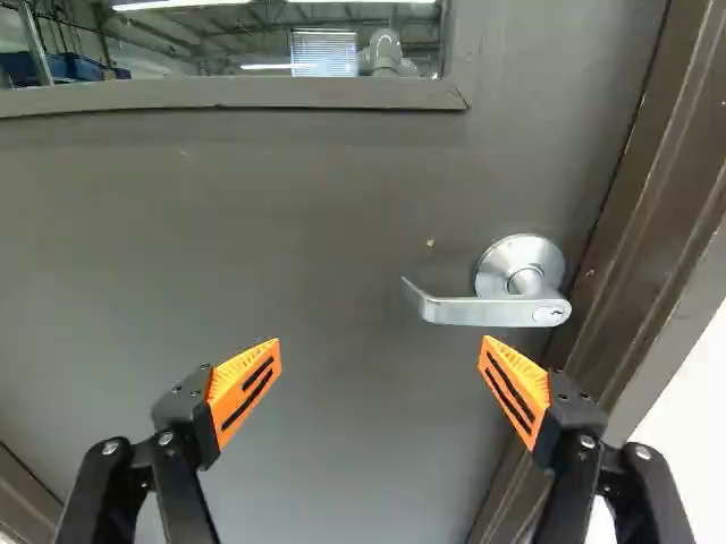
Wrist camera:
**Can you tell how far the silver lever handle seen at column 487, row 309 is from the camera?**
roughly 8.6 inches

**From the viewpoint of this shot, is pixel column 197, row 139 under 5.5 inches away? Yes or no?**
no

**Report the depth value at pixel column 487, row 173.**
roughly 9.6 inches

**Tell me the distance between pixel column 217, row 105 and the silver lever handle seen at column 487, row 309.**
roughly 11.0 inches

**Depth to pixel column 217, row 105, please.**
roughly 8.8 inches

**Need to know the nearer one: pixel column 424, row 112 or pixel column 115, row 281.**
pixel column 424, row 112

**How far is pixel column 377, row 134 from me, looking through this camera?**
roughly 9.1 inches

